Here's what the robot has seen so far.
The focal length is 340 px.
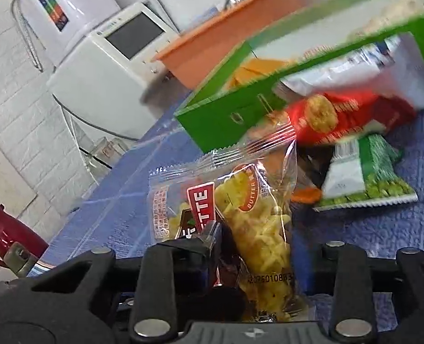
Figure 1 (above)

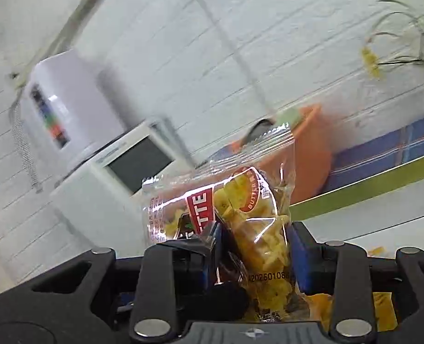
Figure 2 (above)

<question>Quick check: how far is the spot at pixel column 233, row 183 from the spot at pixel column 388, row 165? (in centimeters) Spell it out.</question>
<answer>Forty-one centimetres</answer>
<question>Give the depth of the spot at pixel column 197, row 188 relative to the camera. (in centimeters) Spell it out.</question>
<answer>Fifteen centimetres</answer>
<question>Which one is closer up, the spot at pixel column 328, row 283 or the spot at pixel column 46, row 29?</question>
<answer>The spot at pixel column 328, row 283</answer>
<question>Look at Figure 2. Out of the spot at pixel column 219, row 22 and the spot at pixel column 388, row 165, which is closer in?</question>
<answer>The spot at pixel column 388, row 165</answer>
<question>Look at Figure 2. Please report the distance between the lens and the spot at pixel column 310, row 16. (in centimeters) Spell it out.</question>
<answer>Fifty-four centimetres</answer>
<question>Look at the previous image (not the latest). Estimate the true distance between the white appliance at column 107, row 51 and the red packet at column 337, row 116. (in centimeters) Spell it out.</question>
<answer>Seventy-two centimetres</answer>
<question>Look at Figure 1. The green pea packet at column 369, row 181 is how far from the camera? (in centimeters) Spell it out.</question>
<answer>Seventeen centimetres</answer>
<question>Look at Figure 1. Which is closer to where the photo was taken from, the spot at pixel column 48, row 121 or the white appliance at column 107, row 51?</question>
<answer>The white appliance at column 107, row 51</answer>
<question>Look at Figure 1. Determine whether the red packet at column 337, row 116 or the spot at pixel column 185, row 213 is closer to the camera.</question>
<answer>The spot at pixel column 185, row 213</answer>
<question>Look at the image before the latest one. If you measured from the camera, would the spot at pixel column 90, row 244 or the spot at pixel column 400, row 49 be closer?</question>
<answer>The spot at pixel column 400, row 49</answer>
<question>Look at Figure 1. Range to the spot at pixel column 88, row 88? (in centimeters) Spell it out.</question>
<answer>Ninety-three centimetres</answer>
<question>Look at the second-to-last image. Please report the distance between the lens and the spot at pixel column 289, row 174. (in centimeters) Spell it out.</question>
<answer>Fourteen centimetres</answer>
